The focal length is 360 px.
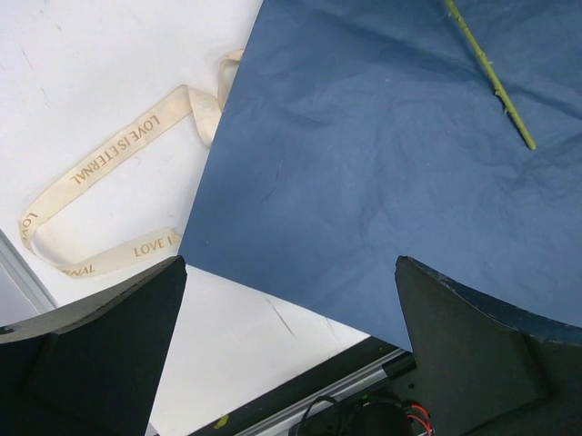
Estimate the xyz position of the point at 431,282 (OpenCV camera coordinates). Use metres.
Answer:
(0.044, 0.015, 0.111)

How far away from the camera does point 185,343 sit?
1.276ft

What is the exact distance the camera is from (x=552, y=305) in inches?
13.36

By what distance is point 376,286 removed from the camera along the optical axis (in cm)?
35.4

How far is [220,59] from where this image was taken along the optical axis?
0.325 metres

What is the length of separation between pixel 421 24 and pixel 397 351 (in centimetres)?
31.4

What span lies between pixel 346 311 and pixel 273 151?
17.5 cm

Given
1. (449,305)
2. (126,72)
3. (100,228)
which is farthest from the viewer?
(100,228)

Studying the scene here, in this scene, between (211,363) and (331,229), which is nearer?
(331,229)

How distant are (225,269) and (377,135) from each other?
0.644 ft

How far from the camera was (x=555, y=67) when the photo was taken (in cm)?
30.0

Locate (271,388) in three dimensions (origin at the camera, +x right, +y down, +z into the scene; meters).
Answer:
(-0.021, 0.169, 0.393)

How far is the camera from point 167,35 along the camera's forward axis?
12.78 inches

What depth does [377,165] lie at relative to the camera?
1.082 ft

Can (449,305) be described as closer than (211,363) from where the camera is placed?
Yes

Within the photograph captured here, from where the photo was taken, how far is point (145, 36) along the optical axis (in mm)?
326

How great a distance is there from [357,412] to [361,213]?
209 mm
